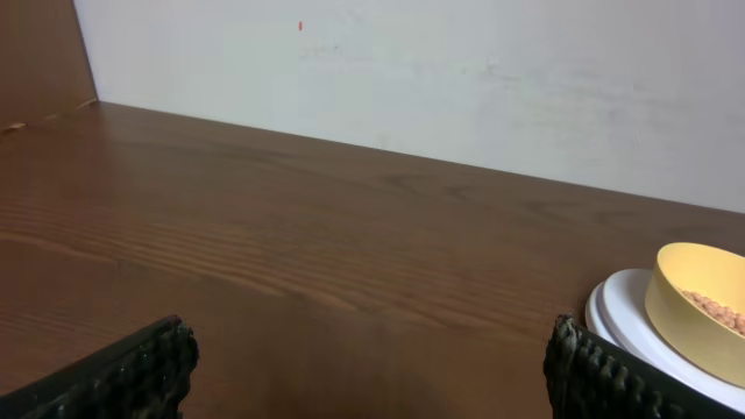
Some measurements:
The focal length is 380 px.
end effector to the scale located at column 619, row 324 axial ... 0.151 meters.
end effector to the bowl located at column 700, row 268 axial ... 0.191 meters.
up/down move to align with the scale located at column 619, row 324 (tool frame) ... 0.135 meters down.
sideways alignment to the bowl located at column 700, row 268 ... 0.273 meters right.
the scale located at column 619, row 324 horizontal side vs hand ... Right.
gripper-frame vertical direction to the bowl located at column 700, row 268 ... Down.
